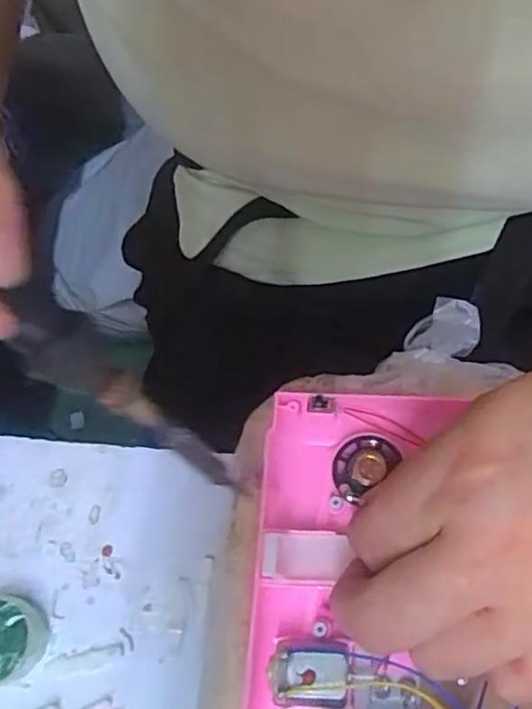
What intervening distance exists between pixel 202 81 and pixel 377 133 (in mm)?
66

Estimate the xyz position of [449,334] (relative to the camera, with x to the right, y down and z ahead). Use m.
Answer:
(0.085, -0.009, 0.284)

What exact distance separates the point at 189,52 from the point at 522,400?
16.4 cm

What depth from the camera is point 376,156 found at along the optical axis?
233 millimetres

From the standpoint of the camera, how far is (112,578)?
0.908ft

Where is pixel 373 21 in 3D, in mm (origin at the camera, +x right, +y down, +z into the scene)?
(34, -104, 195)

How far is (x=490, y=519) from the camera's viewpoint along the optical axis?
0.528 feet

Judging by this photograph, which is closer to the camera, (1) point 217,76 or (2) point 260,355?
(1) point 217,76

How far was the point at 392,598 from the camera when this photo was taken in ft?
0.559

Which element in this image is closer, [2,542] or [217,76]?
[217,76]

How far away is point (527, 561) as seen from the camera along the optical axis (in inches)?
6.30

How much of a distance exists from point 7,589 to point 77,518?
0.125 feet

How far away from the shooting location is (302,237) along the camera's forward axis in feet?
1.157

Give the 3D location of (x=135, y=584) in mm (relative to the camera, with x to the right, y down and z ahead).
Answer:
(-54, 97, 275)

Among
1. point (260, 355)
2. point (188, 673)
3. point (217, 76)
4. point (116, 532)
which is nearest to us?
point (217, 76)

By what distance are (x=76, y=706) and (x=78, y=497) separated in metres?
0.083

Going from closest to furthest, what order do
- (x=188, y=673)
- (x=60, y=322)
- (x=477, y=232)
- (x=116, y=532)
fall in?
(x=60, y=322) < (x=188, y=673) < (x=116, y=532) < (x=477, y=232)

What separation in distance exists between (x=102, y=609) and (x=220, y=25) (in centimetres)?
23.0

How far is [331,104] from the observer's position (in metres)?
0.222

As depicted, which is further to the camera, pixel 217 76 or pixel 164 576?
pixel 164 576

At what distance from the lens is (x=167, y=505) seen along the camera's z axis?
0.937 ft

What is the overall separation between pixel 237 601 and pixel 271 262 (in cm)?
20.1

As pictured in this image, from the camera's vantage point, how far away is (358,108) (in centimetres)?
22.0
